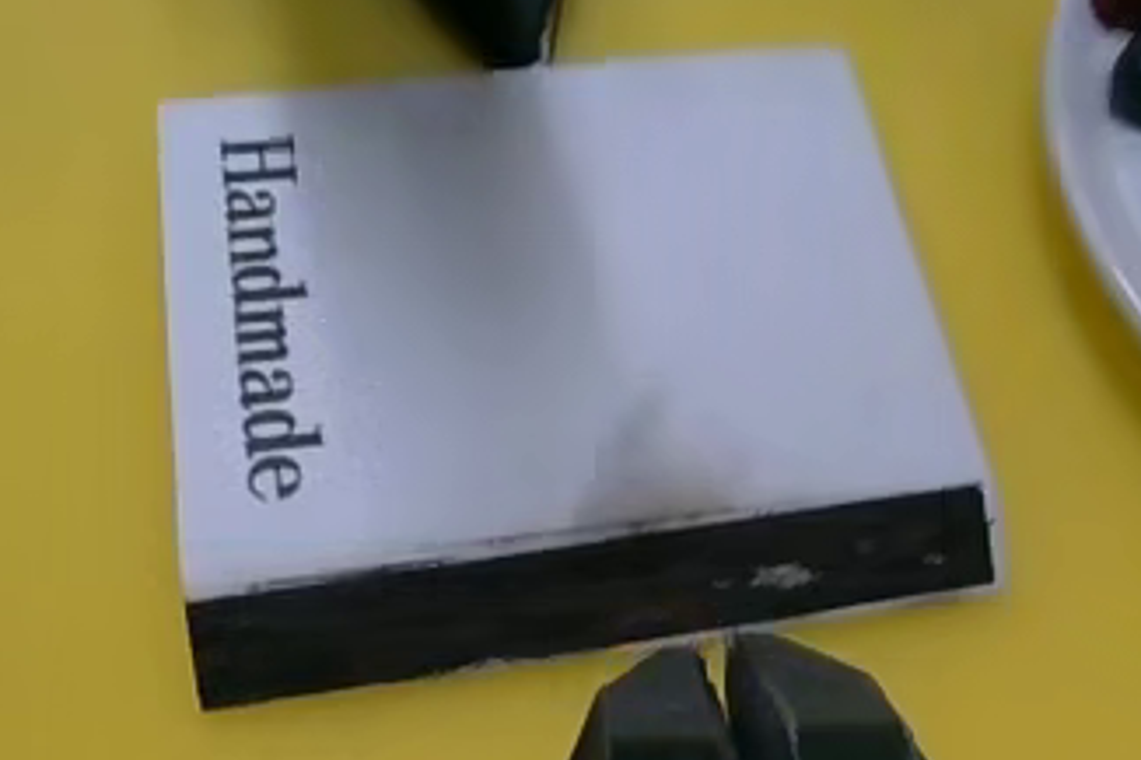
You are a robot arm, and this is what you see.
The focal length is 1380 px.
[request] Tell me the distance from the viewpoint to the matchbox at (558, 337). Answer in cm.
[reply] 14.7 cm
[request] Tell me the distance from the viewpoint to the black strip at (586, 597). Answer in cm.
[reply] 13.7 cm
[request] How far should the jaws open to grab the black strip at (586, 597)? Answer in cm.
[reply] 1.0 cm
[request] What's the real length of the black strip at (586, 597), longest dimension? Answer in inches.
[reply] 3.2 in
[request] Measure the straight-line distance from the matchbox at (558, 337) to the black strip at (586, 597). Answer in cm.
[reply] 2.9 cm
